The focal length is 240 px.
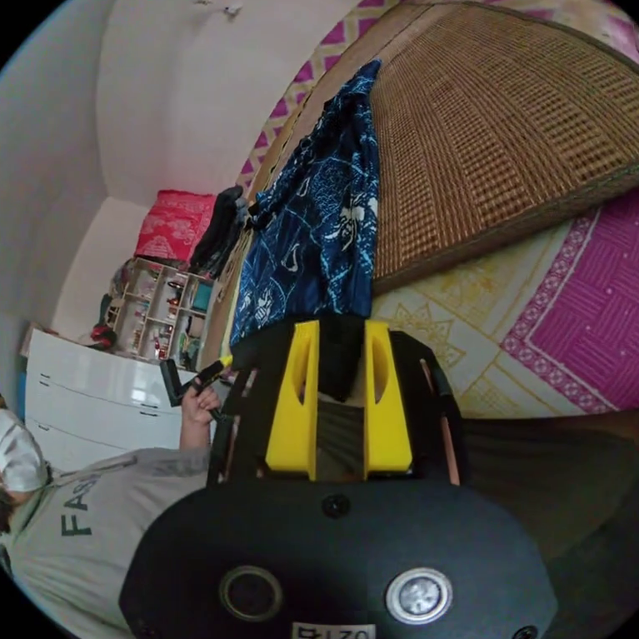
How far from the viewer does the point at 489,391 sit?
0.456ft

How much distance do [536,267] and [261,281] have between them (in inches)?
28.42

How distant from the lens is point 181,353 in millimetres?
3035

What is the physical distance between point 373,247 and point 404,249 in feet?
0.168

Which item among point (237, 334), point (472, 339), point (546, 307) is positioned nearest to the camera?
point (546, 307)

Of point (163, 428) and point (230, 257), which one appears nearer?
point (230, 257)

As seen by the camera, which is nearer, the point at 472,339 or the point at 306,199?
the point at 472,339

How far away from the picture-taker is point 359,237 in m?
0.286

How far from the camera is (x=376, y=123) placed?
0.375 m

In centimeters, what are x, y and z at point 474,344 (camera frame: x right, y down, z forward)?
(12.0, 1.9, 15.9)

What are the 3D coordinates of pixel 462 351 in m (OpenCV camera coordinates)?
(0.114, 0.026, 0.166)

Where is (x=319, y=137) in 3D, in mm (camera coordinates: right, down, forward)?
(-13, -551, 597)

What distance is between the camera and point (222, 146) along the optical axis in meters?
2.223

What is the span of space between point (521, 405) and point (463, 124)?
11.79 inches

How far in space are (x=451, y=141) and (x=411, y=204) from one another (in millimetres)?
97

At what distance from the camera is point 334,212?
39.8cm

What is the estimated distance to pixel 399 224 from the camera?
0.254 metres

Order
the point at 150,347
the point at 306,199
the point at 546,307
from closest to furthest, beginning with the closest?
the point at 546,307 → the point at 306,199 → the point at 150,347

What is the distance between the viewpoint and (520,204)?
0.129 m

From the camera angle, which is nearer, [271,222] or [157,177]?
[271,222]

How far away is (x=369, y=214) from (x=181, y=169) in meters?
3.479

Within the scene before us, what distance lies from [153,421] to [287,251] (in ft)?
9.399

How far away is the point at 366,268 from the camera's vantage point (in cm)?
27.3
